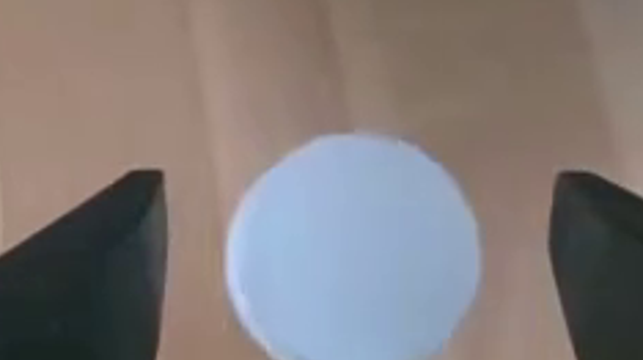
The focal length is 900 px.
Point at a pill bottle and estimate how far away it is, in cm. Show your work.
Pixel: (353, 254)
Edges: (223, 256), (479, 256)
Size in the image = 479 - 223 = 256 px
Real size ≈ 3.7 cm
Distance = focal length × real size / size in the image = 900 × 3.7 / 256 = 13.0 cm
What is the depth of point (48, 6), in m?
0.212
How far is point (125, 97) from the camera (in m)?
0.207
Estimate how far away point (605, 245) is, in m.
0.089
